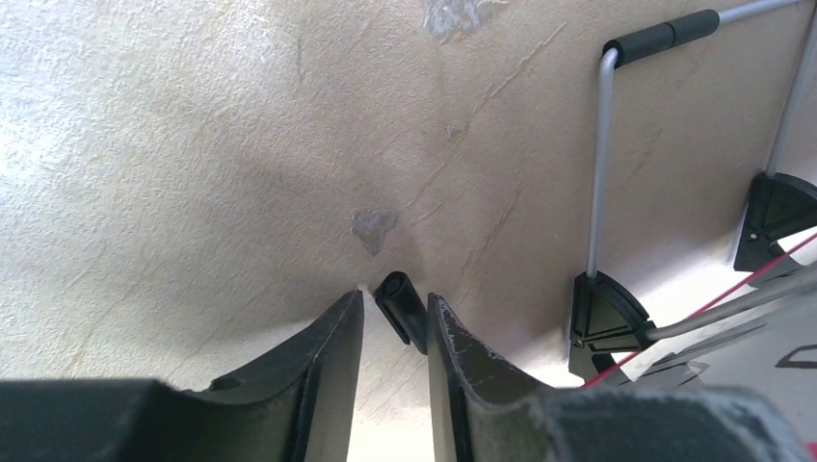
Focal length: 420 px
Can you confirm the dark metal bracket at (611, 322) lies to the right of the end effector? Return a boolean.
True

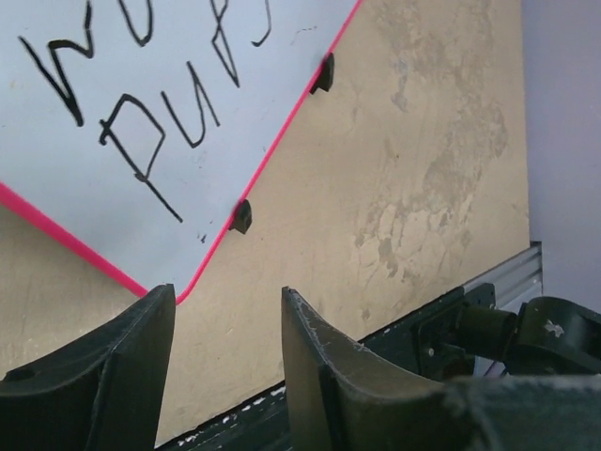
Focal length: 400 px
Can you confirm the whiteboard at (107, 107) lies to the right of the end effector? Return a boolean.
False

